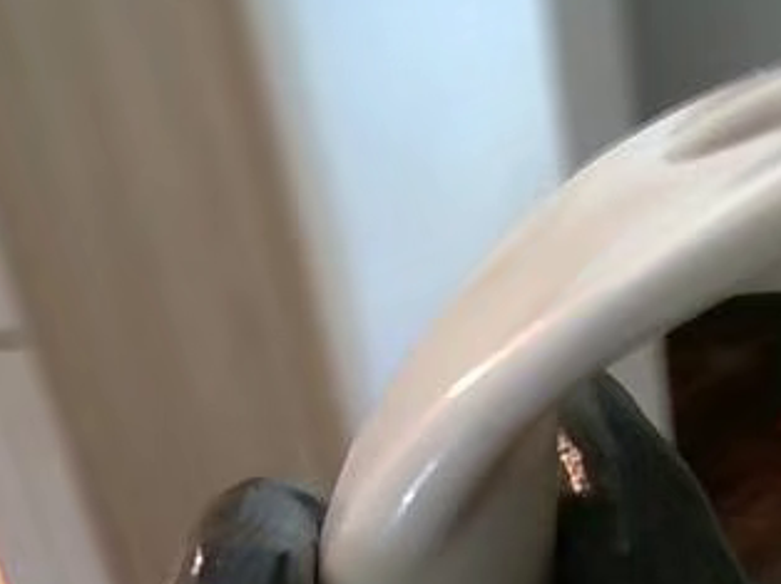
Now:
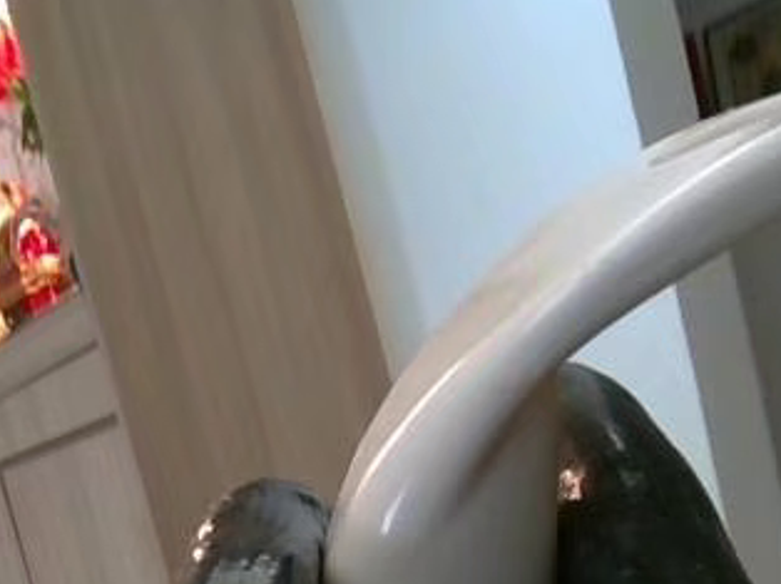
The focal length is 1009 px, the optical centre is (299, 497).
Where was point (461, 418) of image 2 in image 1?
moved
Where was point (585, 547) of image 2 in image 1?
on the gripper
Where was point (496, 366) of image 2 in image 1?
moved
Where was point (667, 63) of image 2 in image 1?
out of view
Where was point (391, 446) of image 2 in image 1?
moved
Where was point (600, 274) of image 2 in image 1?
moved
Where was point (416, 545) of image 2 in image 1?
moved
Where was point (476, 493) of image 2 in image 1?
moved
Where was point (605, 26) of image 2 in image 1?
out of view
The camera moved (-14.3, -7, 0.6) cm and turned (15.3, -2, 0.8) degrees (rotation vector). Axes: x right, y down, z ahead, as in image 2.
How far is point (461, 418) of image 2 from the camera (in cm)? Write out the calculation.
In image 1: it moved, so can't triangulate
Estimated depth ~ 7.0 cm
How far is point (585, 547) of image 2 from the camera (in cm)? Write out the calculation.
In image 1: it moves with the camera, so can't triangulate
Estimated depth ~ 7.1 cm
